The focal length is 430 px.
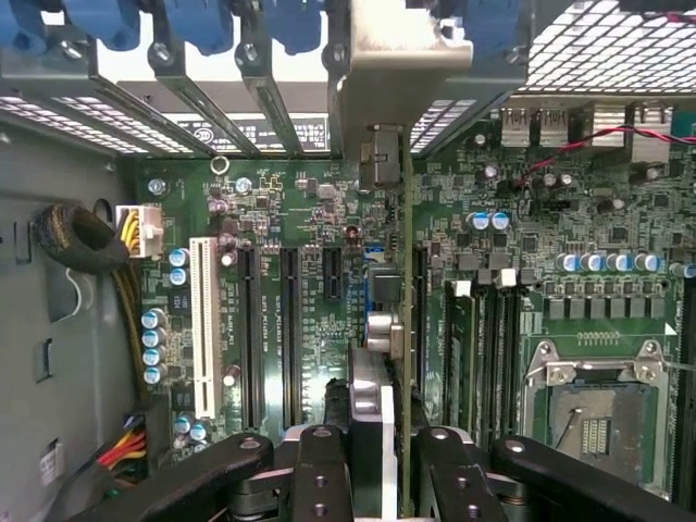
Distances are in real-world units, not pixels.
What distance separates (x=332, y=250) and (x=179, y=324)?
0.277ft

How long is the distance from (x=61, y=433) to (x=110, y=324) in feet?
0.163

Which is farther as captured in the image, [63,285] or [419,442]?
[63,285]

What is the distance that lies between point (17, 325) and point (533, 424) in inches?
9.03

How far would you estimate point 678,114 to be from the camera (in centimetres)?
19.8

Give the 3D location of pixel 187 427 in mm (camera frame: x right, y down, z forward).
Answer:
(-79, 80, 210)

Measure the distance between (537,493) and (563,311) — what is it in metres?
0.143

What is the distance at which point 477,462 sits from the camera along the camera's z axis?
96mm

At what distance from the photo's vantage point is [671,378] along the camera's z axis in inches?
8.68

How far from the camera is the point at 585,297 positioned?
0.216 metres

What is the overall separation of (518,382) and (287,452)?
6.09 inches

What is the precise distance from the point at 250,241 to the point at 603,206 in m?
0.174

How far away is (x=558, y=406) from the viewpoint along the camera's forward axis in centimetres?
21.8

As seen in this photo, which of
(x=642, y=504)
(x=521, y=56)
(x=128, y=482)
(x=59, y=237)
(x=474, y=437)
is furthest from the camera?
(x=474, y=437)

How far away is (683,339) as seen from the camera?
0.717 ft

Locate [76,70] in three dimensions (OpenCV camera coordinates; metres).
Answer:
(-0.063, -0.046, 0.098)

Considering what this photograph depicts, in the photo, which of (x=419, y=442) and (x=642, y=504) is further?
(x=419, y=442)

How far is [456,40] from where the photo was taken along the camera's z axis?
90 mm

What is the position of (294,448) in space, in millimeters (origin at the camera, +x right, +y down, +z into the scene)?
(-13, 45, 105)

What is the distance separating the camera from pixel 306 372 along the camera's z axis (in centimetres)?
21.5

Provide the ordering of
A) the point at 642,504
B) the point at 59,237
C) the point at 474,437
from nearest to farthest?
1. the point at 642,504
2. the point at 59,237
3. the point at 474,437

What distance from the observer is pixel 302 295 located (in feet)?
0.694

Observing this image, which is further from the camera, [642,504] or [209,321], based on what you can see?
[209,321]
